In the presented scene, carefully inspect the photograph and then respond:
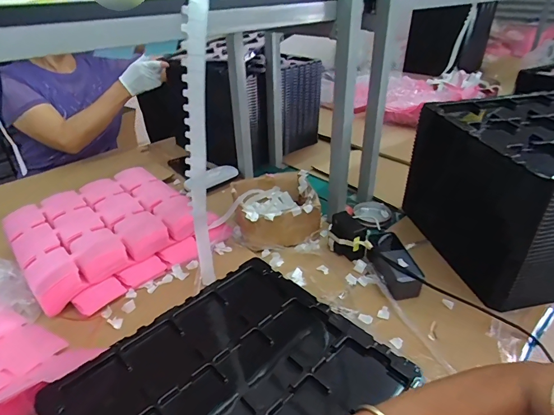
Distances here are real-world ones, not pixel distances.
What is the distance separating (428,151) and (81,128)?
98.8cm

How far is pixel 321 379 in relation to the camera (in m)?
0.479

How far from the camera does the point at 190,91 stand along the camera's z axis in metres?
0.506

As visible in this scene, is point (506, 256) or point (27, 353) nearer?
point (27, 353)

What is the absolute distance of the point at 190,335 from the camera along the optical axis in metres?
0.545

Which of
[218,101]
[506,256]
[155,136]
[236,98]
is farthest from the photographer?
[155,136]

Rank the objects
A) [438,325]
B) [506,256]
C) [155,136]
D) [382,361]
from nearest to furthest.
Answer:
[382,361]
[438,325]
[506,256]
[155,136]

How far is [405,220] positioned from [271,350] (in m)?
0.500

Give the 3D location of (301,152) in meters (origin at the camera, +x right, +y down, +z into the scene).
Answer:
(0.080, -0.180, 1.233)

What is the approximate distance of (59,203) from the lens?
81.6 centimetres

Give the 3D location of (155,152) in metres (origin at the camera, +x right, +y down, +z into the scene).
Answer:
(-0.387, -0.174, 1.189)

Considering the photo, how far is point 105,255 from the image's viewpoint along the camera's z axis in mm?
658

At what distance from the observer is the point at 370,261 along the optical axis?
2.382 ft

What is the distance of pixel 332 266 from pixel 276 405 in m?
0.328

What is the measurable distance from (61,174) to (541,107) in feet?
3.948

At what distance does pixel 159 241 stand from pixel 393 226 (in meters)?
0.524

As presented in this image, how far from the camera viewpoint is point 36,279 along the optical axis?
630 millimetres

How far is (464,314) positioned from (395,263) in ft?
0.460

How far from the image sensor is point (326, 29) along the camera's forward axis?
26.67 inches

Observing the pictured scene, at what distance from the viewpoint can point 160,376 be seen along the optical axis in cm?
49.2

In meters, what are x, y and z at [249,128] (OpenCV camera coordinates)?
(-0.077, -0.219, 1.044)

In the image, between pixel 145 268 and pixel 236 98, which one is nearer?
pixel 145 268

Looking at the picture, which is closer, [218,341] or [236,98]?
[218,341]
